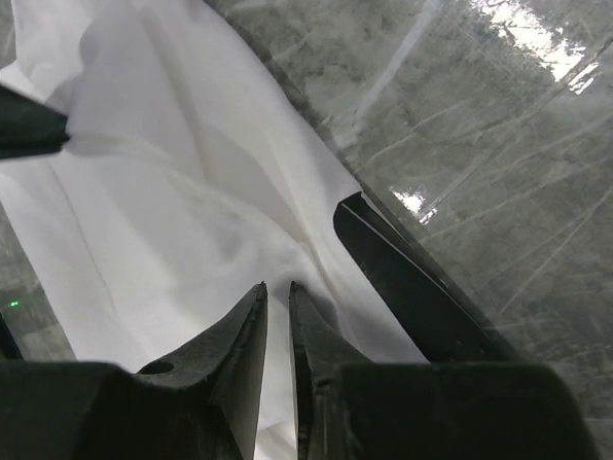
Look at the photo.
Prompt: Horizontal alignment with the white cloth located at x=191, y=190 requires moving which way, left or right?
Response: left

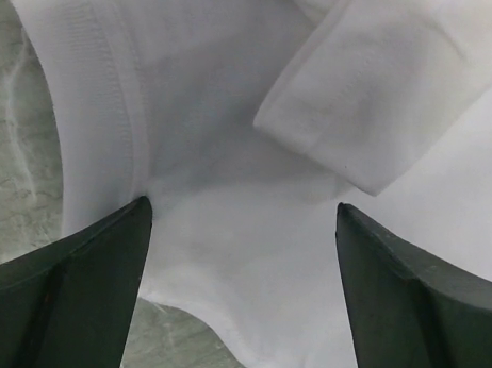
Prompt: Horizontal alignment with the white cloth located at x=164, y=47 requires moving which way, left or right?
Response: left

